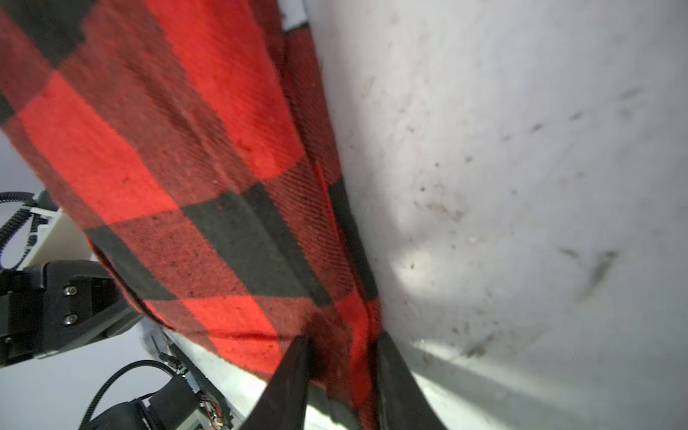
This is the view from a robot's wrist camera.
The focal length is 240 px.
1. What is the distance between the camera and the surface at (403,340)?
The depth is 8.9 centimeters.
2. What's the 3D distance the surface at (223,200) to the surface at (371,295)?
roughly 5.8 centimeters
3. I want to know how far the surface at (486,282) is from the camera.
The surface at (486,282) sits about 6.3 centimeters away.
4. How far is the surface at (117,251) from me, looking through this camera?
Somewhere near 10.9 centimeters.
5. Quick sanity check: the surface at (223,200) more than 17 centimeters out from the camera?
nope
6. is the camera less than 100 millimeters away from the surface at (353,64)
yep
